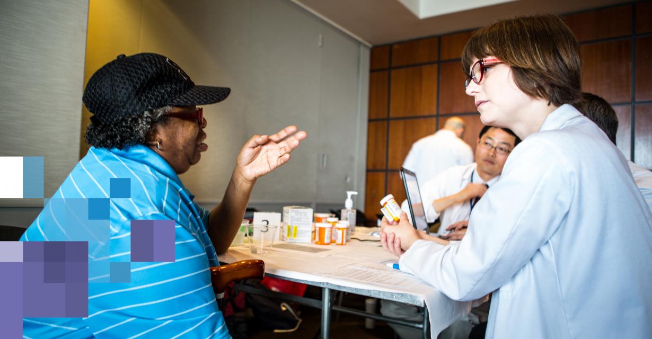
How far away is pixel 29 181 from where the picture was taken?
112 centimetres

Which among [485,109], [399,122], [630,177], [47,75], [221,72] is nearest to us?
[630,177]

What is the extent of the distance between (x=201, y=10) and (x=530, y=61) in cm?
362

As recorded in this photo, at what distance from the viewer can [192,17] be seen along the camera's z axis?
3.93 metres

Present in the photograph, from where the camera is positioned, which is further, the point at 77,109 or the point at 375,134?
the point at 375,134

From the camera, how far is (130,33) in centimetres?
338

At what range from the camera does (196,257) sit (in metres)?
0.96

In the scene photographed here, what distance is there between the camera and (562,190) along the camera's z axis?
0.94 m

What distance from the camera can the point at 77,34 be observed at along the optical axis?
2258mm

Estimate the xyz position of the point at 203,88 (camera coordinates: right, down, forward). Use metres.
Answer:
(-0.34, -0.23, 1.17)

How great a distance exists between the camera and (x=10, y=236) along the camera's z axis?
1.34 metres

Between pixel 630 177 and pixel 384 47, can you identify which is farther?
pixel 384 47

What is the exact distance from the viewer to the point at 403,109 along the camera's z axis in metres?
6.54

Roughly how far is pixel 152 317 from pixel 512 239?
81cm

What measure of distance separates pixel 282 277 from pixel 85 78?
7.48 feet

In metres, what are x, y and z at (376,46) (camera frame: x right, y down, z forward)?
(0.83, -2.01, 6.84)

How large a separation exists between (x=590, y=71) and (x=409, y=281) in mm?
5306

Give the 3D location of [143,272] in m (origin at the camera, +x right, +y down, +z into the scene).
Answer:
(-0.39, 0.22, 0.89)

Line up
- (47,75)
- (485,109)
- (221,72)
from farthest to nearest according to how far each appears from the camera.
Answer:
(221,72) → (47,75) → (485,109)

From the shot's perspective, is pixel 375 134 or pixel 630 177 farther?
pixel 375 134

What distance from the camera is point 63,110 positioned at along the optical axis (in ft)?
7.26

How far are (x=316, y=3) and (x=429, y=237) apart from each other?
14.6 feet

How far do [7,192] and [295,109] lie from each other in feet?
14.1
